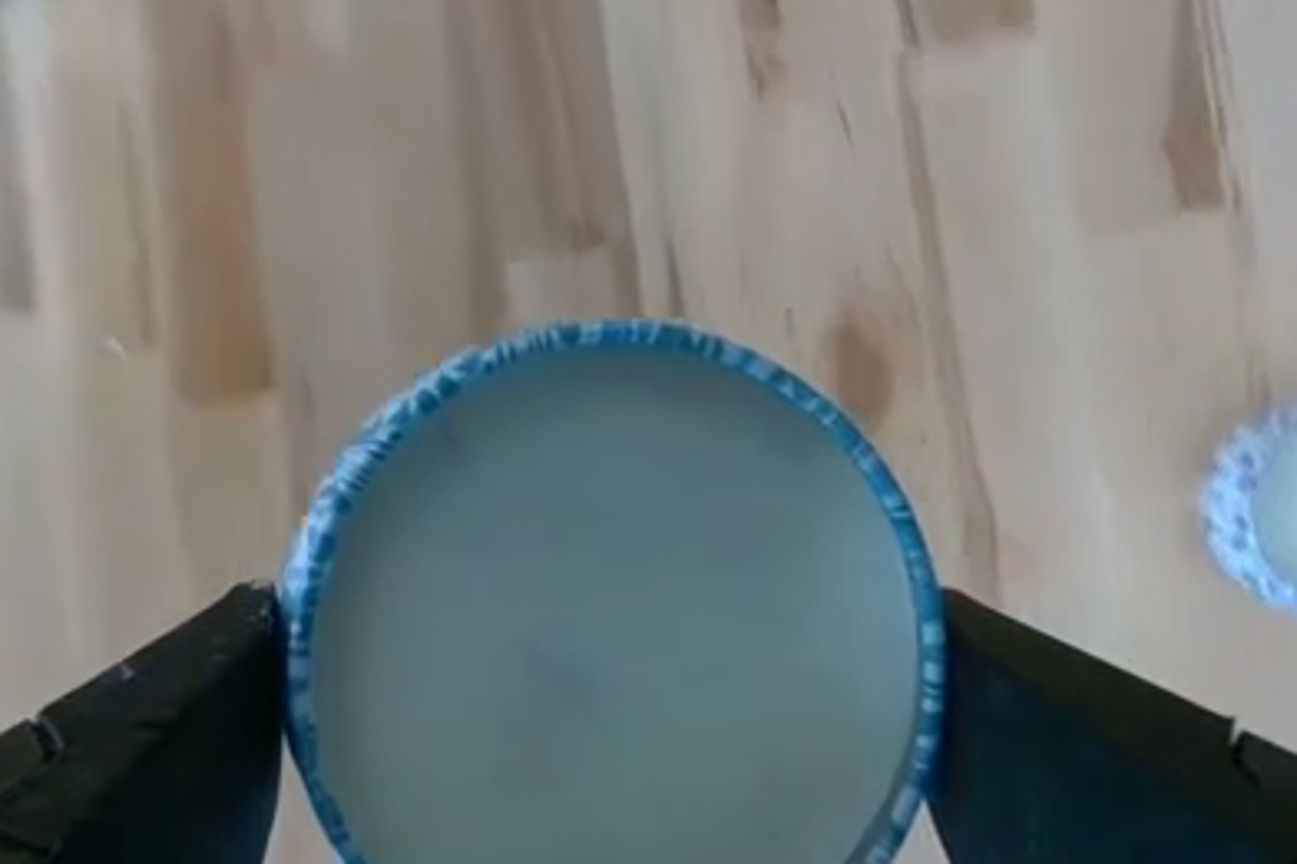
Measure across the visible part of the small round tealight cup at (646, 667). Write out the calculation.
Real size: about 5.8 cm
Edges: (288, 681), (943, 657)
Size in the image = sqrt((943 - 288)^2 + (681 - 657)^2) = 655 px
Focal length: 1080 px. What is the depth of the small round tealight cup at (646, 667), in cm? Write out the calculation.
Distance from the camera = focal length * real size / size in the image = 1080 * 5.8 / 655 = 9.6 cm
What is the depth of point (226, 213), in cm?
38.8
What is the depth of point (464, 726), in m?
0.098
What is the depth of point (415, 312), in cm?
37.4
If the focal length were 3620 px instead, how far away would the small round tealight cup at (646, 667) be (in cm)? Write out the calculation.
Distance from the camera = focal length * real size / size in the image = 3620 * 5.8 / 655 = 32.1 cm
